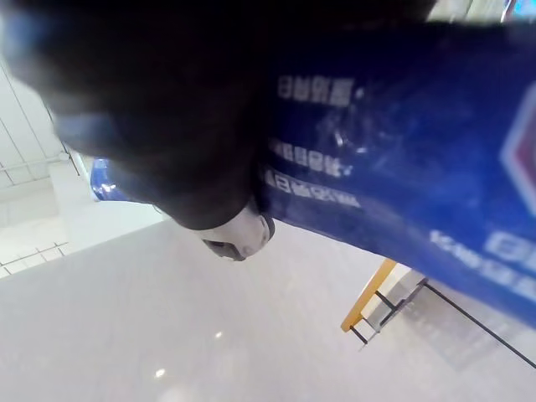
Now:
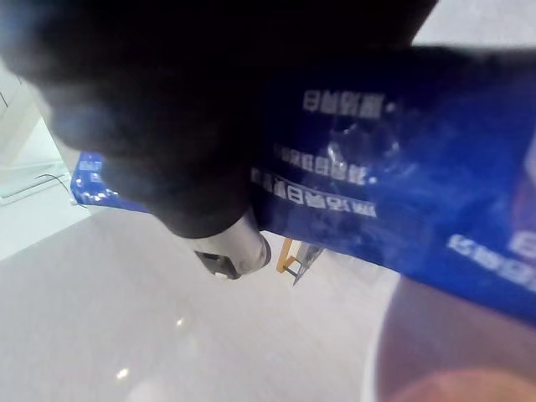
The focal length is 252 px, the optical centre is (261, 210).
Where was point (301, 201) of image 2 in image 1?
moved
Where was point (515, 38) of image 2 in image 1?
out of view
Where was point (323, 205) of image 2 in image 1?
moved
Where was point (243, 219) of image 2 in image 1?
on the gripper
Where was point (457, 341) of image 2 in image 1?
out of view
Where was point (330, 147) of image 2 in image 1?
moved
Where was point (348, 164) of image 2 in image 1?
moved
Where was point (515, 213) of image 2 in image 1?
moved
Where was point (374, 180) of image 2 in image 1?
moved
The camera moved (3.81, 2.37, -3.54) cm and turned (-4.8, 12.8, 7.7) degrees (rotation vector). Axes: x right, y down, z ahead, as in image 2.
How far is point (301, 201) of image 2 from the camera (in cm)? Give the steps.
Match in image 1: it moved, so can't triangulate
Depth by eye ≈ 7.7 cm
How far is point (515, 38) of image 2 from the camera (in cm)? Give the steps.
Match in image 1: out of view, so can't triangulate
Depth by eye ≈ 26.7 cm
